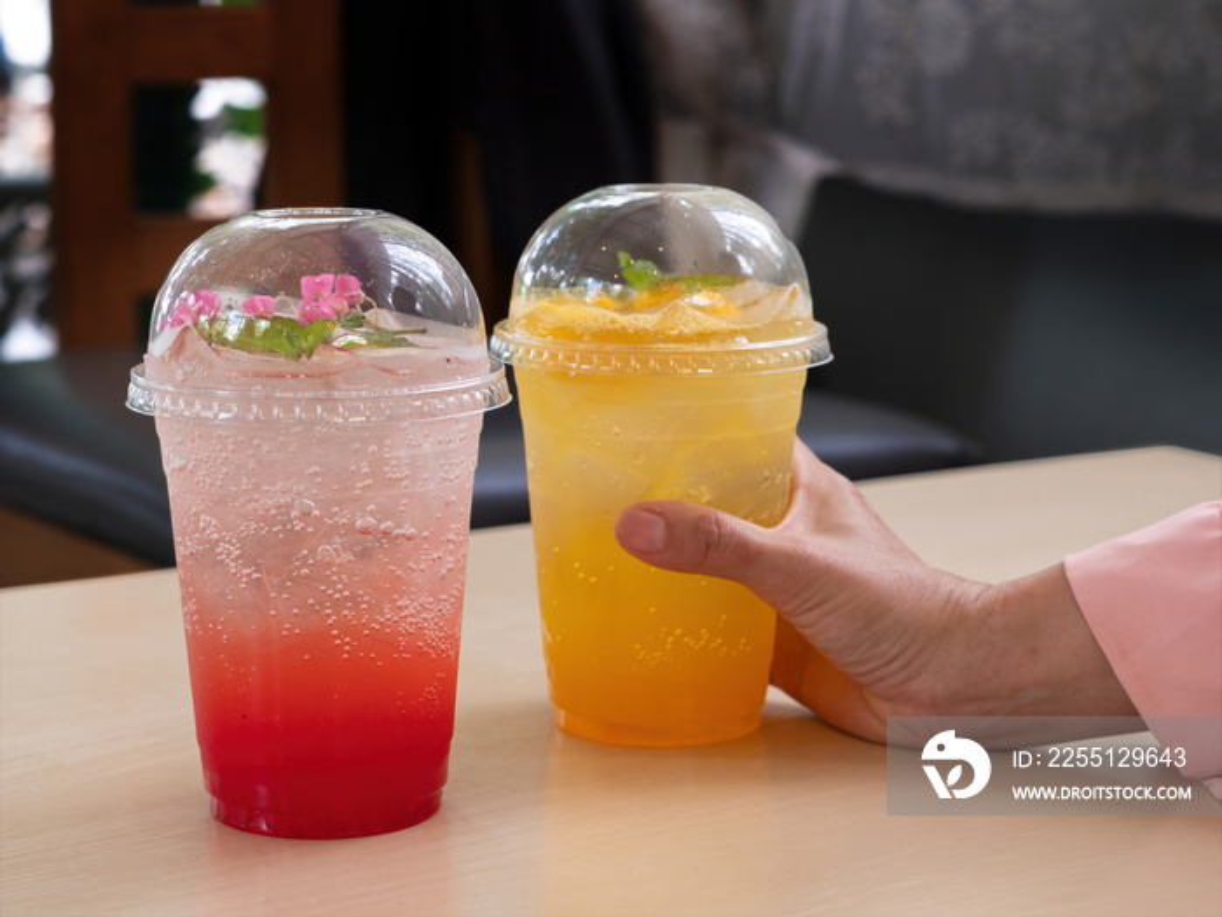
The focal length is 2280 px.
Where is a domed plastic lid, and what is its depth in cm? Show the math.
Location: (316, 325)
Edge pixels: (149, 332), (480, 322)
Span in pixels = √((480 − 149)² + (332 − 322)²) = 331 px
Real span ≈ 9.0 cm
Depth = focal length × real span / span in pixels = 2280 × 9.0 / 331 = 62.0 cm
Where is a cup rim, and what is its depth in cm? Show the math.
Location: (320, 400)
Edge pixels: (128, 404), (508, 400)
Span in pixels = √((508 − 128)² + (404 − 400)²) = 380 px
Real span ≈ 10.2 cm
Depth = focal length × real span / span in pixels = 2280 × 10.2 / 380 = 61.2 cm
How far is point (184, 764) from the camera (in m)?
0.683
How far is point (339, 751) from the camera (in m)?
0.625
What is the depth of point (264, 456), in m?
0.609
